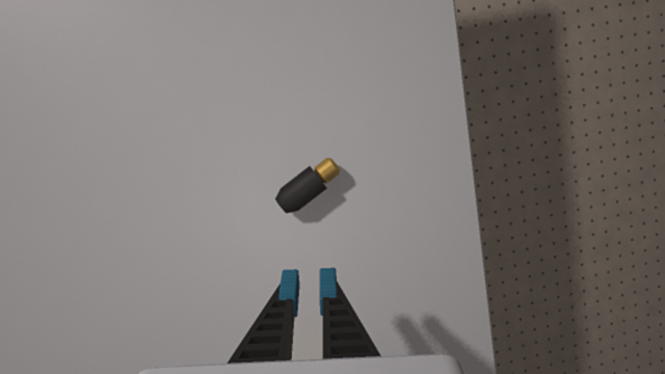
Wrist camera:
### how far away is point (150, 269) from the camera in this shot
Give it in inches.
9.5 in or so.

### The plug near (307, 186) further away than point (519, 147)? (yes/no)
No.

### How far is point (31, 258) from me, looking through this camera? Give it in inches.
It's 9.1 in away.

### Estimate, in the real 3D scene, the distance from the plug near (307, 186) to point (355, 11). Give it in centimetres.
Close to 11.8 cm.

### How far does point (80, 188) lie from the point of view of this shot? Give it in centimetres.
Approximately 23.0 cm.

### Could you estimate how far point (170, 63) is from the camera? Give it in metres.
Roughly 0.228 m from the viewpoint.

